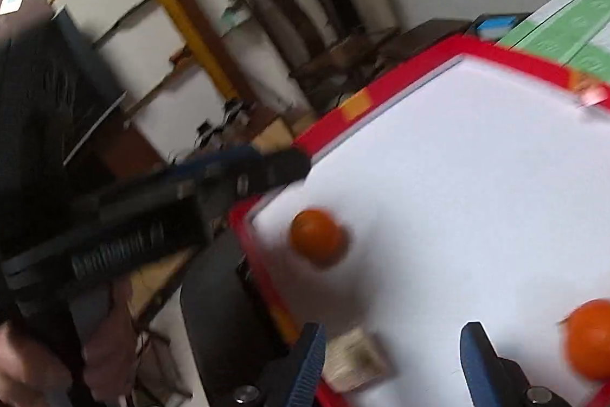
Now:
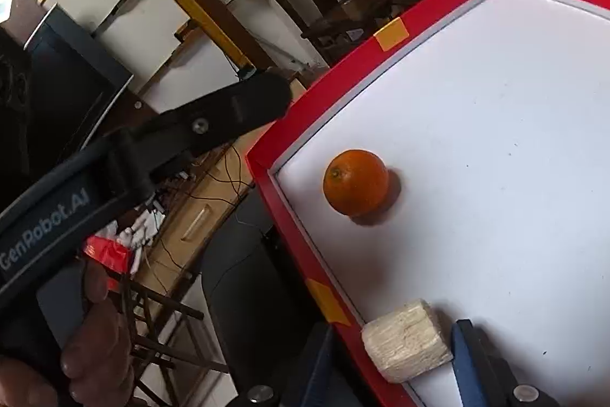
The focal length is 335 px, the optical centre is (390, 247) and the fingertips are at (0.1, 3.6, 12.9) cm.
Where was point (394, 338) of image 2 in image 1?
[339, 356]
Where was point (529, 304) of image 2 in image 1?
[447, 332]
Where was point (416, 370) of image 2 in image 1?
[354, 383]
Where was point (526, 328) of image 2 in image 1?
[441, 352]
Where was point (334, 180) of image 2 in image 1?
[297, 231]
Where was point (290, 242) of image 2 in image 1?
[258, 276]
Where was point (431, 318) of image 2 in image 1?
[369, 341]
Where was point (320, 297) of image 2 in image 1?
[280, 322]
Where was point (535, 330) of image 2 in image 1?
[447, 355]
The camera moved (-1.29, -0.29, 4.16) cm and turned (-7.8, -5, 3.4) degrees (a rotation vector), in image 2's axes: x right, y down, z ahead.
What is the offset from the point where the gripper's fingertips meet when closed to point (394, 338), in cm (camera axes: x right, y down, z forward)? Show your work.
Same point in image 1: (339, 356)
Lens distortion: too large to triangulate
Depth ≈ 11.1 cm
Right of the camera = (x - centre x) · depth / focal length = (394 - 390) · 11.1 / 335 = 0.1 cm
Down from the camera = (y - centre y) · depth / focal length = (338 - 247) · 11.1 / 335 = 3.0 cm
Offset = (right, down, depth) - fingertips = (0.1, 3.0, 11.1) - (0.1, 3.6, 12.9) = (0.0, -0.6, -1.8) cm
Between the fingers? maybe
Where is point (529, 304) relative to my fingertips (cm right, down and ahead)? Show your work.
Same point in image 1: (447, 332)
Lens distortion: too large to triangulate
Depth ≈ 11.5 cm
Right of the camera ≈ 5.1 cm
Down from the camera ≈ 2.1 cm
Offset = (right, down, depth) - fingertips = (5.1, 2.1, 11.5) - (0.1, 3.6, 12.9) = (5.0, -1.5, -1.4) cm
Between the fingers? no
